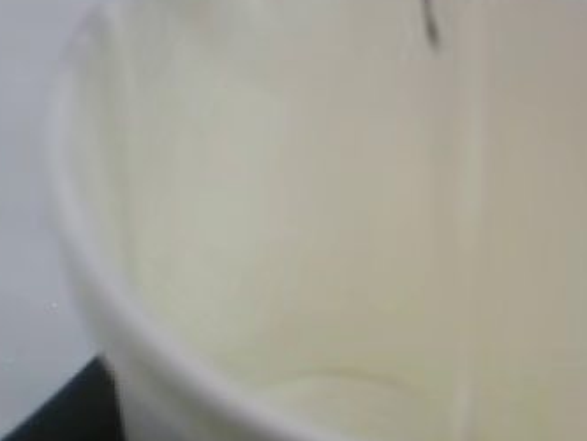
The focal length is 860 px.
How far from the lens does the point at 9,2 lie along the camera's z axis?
0.423 m

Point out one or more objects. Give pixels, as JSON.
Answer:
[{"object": "water", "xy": [455, 131]}]

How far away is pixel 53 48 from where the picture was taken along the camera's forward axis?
39.2cm

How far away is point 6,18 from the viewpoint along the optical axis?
0.410 meters

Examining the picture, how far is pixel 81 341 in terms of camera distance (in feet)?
0.851

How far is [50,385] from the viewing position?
0.245 m

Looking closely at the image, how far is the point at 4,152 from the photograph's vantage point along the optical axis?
0.328 m

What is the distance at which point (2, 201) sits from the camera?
306 millimetres
